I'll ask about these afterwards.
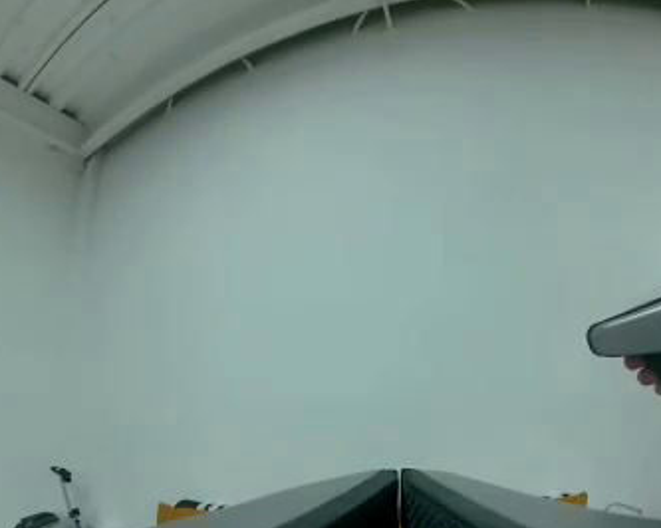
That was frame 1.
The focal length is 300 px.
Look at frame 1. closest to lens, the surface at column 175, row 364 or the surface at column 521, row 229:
The surface at column 521, row 229.
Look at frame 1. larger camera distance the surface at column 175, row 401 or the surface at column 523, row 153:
The surface at column 175, row 401.
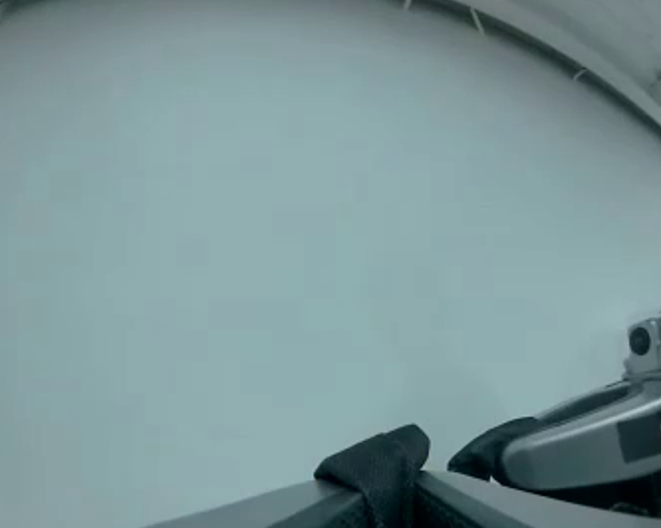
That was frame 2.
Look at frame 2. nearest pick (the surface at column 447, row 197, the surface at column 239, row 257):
The surface at column 239, row 257.
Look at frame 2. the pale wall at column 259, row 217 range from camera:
85 centimetres.
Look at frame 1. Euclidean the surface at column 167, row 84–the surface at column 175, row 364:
161 centimetres.
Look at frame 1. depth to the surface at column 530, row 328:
84 centimetres.
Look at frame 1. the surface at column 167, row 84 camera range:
173 centimetres.
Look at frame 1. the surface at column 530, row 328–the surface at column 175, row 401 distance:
156 centimetres.
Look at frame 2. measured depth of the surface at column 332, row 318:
77 centimetres.
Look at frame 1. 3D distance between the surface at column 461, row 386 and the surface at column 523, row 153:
93 centimetres.
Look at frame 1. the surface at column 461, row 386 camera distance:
87 centimetres.
